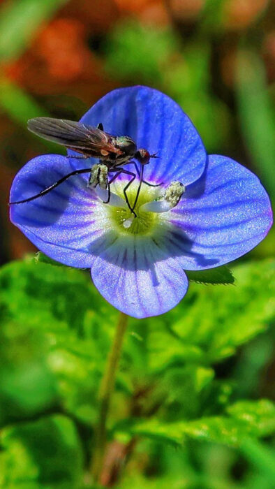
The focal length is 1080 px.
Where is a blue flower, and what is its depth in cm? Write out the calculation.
Position in the image: (159, 221)
Endpoints: (10, 208), (268, 206)
Size in the image = sqrt((268 - 10)^2 + (208 - 206)^2) = 258 px
Physical size: about 1.1 cm
Distance from the camera = focal length * physical size / size in the image = 1080 * 1.1 / 258 = 4.6 cm
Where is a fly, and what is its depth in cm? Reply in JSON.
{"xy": [92, 149], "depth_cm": 4.2}
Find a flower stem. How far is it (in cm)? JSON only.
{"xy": [107, 396], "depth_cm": 4.7}
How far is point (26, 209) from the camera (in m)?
0.04
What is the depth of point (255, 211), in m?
0.04
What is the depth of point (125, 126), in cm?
4.5
